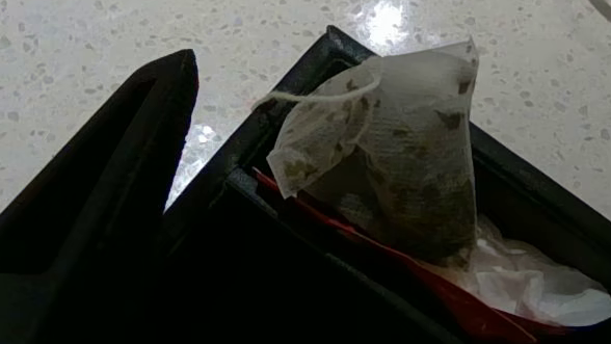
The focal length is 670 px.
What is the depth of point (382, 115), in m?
0.124
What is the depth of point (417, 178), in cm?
12.8
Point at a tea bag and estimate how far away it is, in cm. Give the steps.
Position in the image: (374, 152)
Edges: (273, 150), (471, 152)
Size in pixels = √((471 − 273)² + (152 − 150)²) = 198 px
Real size ≈ 3.8 cm
Distance = focal length × real size ÷ size in pixels = 670 × 3.8 ÷ 198 = 12.9 cm
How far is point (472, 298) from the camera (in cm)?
13.1
